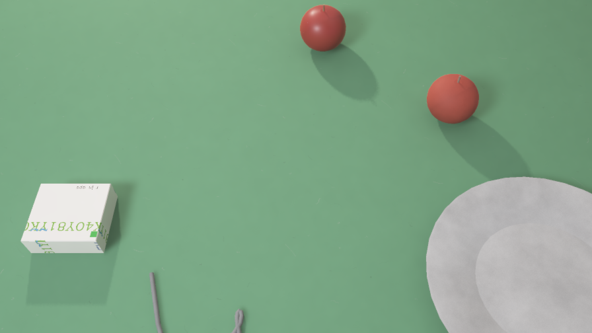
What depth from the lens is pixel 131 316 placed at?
1.799 ft

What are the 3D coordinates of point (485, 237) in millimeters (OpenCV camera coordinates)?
(214, 80, 594)

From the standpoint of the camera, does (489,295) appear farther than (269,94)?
No

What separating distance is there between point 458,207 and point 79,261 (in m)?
0.432

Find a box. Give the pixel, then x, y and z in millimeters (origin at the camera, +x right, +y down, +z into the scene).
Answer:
(70, 219), at (-251, 58, 585)

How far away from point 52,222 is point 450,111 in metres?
0.488

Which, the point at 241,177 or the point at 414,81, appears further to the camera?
the point at 414,81

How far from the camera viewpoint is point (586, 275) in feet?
1.860

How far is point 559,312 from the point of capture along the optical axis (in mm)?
543

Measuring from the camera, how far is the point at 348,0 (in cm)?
85.9

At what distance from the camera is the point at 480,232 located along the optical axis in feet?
1.954

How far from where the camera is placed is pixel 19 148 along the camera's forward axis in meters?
0.681

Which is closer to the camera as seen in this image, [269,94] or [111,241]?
[111,241]

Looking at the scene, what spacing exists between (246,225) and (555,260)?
34.6cm

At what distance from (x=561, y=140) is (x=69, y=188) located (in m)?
0.614

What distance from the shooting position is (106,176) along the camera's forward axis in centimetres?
65.4

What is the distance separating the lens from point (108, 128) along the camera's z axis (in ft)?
2.298

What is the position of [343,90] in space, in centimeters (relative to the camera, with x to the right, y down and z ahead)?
(6.6, -10.7, 73.9)
